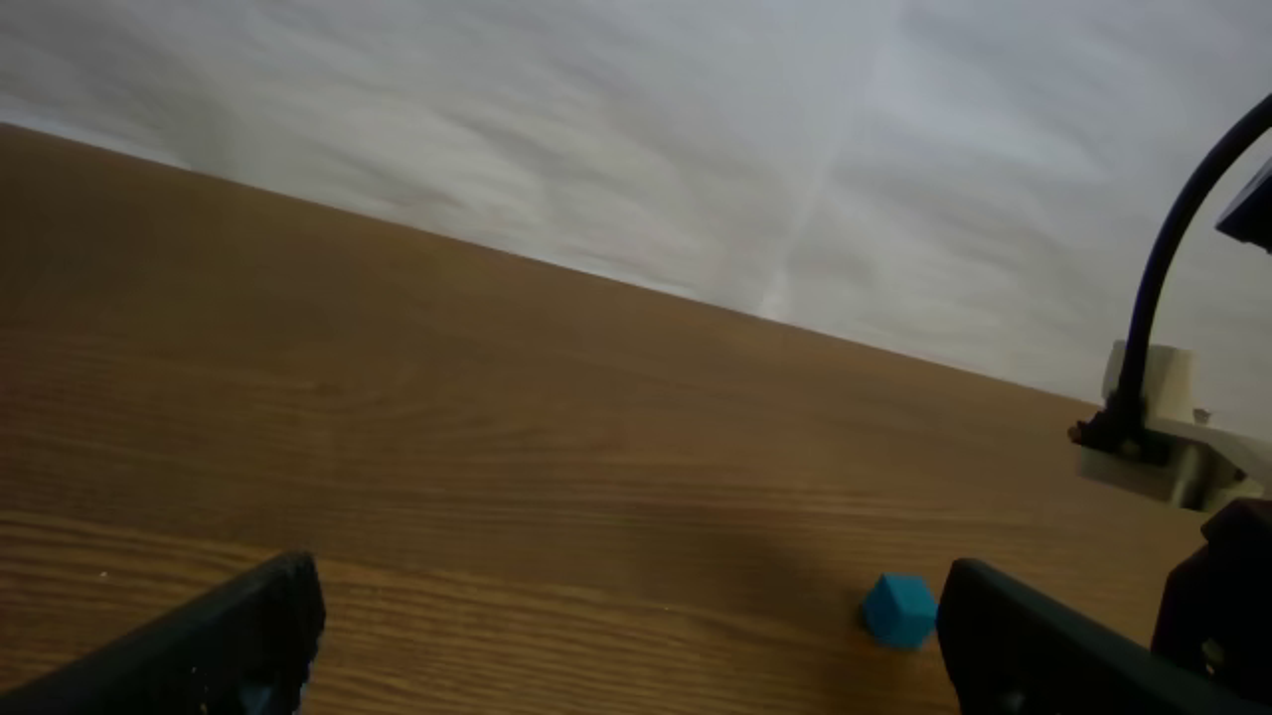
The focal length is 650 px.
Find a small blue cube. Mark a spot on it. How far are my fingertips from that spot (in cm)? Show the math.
Where the fingertips would meet: pixel (623, 597), depth ≈ 9.6 cm
Small blue cube: pixel (899, 608), depth ≈ 33.5 cm
Ahead = object depth − fingertip depth = 33.5 − 9.6 = 23.9 cm
Right of the fingertips ≈ 14.5 cm
Down from the fingertips ≈ 9.5 cm
Distance = √(ahead² + right² + down²) = √(23.9² + 14.5² + 9.5²) = 29.5 cm
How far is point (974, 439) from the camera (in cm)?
59.1
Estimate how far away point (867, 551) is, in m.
0.404
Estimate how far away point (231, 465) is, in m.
0.309
